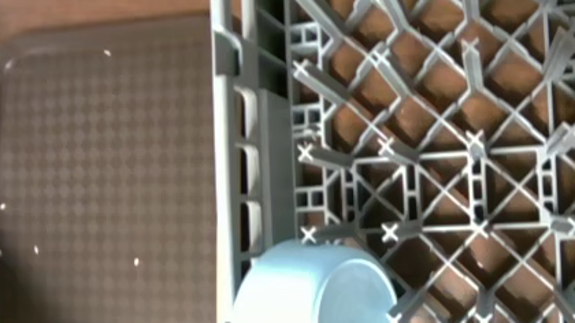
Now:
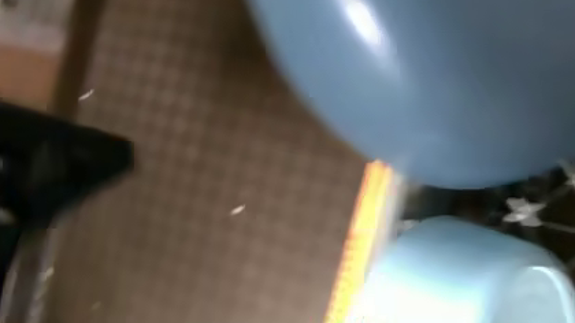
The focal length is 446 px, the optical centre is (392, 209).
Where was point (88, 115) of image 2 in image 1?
[8, 221]
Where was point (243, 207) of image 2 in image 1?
[140, 259]
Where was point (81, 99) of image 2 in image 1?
[1, 209]
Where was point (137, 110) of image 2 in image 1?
[45, 206]
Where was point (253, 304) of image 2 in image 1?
out of view
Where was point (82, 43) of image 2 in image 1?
out of view
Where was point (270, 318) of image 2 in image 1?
out of view
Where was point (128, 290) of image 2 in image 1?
out of view
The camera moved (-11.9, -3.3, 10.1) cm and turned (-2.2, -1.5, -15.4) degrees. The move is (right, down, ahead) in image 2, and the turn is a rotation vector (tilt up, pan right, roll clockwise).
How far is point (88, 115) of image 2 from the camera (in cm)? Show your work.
Match in image 1: (8, 221)
Lens distortion: small
Corrected for the turn = (8, 221) rotated by (2.2, 1.5, 15.4) degrees = (39, 105)
Disparity in x = 39 - 88 = -49 px
Pixels from centre = 39 - 392 = -353 px
Depth = (focal length · move right - pixels from centre · move ahead) / disparity = (446 · (-11.9) - (-353) · 10.1) / (-49) = (-5307.4 - (-3565.3)) / (-49) = -1742.1 / (-49) = 35.6 cm
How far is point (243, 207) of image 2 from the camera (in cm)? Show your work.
Match in image 1: (140, 259)
Lens distortion: small
Corrected for the turn = (140, 259) rotated by (2.2, 1.5, 15.4) degrees = (153, 175)
Disparity in x = 153 - 243 = -90 px
Pixels from centre = 153 - 392 = -239 px
Depth = (focal length · move right - pixels from centre · move ahead) / disparity = (446 · (-11.9) - (-239) · 10.1) / (-90) = (-5307.4 - (-2413.9)) / (-90) = -2893.5 / (-90) = 32.1 cm
